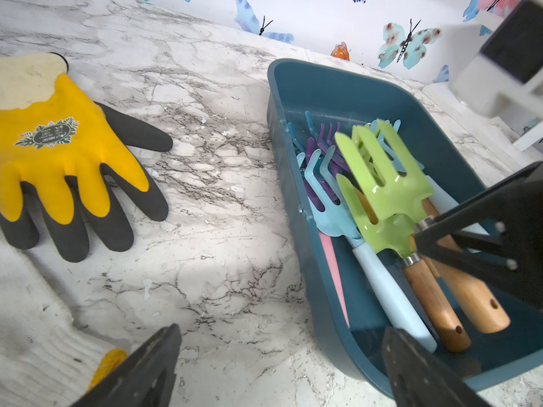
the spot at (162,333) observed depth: 0.088 m
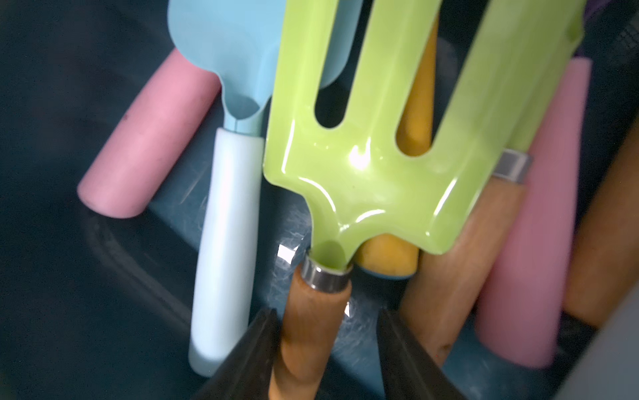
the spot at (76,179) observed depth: 0.099 m
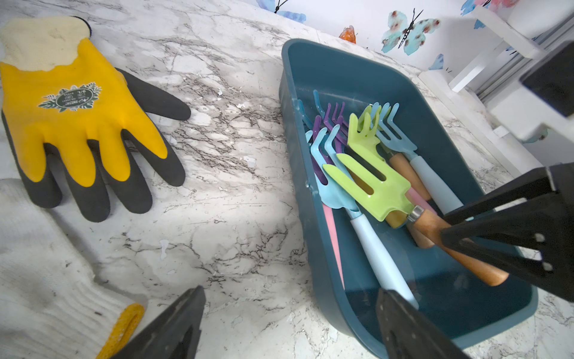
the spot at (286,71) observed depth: 0.235 m
